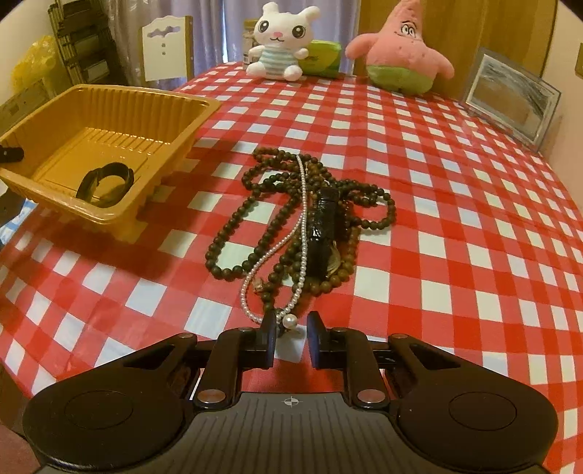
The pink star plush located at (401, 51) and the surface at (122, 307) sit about 61.7 centimeters from each other.
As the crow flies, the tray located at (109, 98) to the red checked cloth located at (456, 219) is 47.1 centimeters.
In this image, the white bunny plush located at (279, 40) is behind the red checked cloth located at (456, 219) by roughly 17.6 centimeters.
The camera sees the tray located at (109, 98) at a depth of 27.9 centimeters.
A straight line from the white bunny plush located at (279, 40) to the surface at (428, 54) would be 31.6 centimeters long.
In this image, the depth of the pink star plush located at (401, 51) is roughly 40.9 centimeters.
